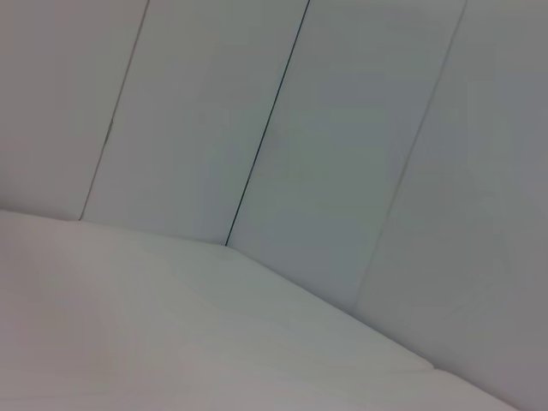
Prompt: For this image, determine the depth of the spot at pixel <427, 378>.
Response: 31.2 inches

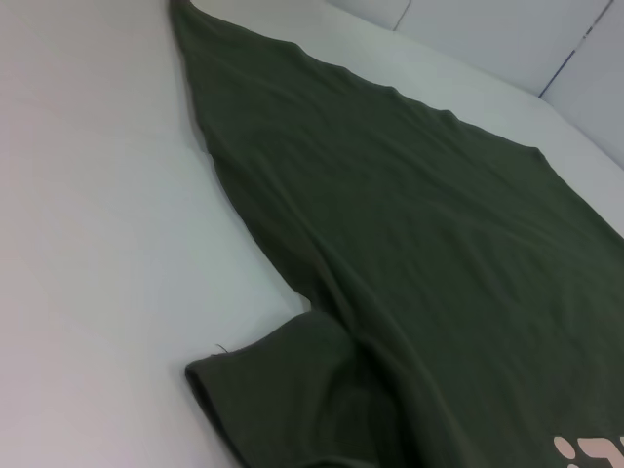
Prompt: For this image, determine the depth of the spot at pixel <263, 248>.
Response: 12.9 inches

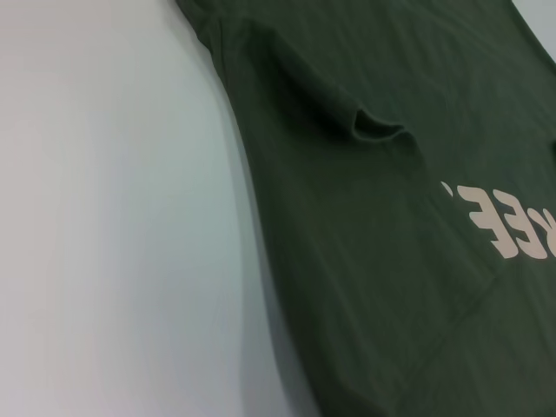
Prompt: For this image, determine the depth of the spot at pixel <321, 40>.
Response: 14.4 inches

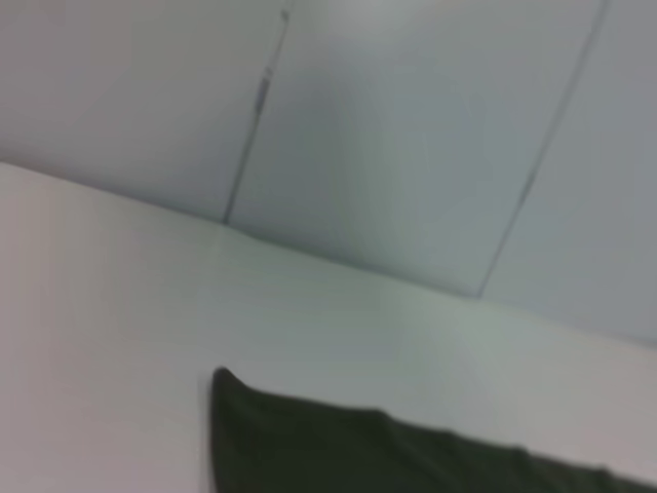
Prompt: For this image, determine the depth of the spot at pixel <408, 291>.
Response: 34.0 inches

